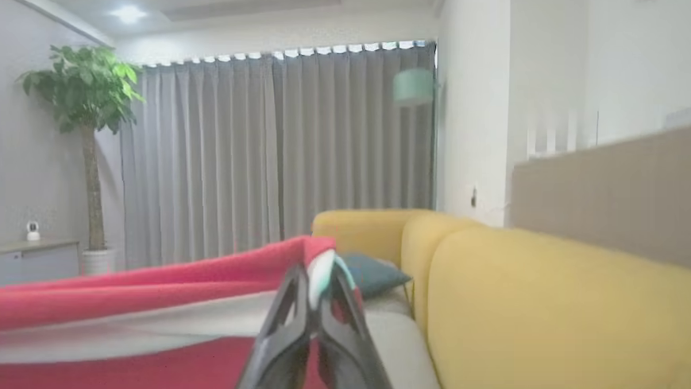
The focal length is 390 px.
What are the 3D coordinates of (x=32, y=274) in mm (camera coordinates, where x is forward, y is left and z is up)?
(2255, 1983, -496)

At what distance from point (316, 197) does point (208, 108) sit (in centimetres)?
133.1

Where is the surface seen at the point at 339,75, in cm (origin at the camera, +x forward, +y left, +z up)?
(367.7, 6.3, 105.9)

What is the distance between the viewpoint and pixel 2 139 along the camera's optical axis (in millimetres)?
2489

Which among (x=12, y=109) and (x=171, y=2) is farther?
(x=171, y=2)

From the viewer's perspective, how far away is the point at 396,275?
1598mm

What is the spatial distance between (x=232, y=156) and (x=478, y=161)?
7.920 ft

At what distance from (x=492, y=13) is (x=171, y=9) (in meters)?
2.728

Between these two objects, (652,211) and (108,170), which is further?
(108,170)

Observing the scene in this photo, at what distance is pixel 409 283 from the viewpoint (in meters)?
1.701

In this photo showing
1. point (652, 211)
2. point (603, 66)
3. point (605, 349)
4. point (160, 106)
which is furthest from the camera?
point (160, 106)

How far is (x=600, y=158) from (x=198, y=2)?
3332mm

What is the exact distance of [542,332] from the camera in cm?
47.6

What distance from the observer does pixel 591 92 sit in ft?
5.059

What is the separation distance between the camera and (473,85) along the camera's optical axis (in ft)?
7.199

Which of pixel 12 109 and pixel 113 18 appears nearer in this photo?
pixel 12 109

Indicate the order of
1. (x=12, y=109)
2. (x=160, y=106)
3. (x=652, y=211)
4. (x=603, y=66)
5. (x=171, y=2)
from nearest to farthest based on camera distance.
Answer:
(x=652, y=211), (x=603, y=66), (x=12, y=109), (x=171, y=2), (x=160, y=106)

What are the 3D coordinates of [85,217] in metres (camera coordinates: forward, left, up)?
(3.175, 2.237, -0.186)

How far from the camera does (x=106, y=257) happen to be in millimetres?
3016

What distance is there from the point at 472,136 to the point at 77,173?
10.119 ft

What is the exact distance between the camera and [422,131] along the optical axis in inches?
141.98

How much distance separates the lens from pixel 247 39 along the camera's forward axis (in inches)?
145.84

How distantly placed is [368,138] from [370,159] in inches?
7.52
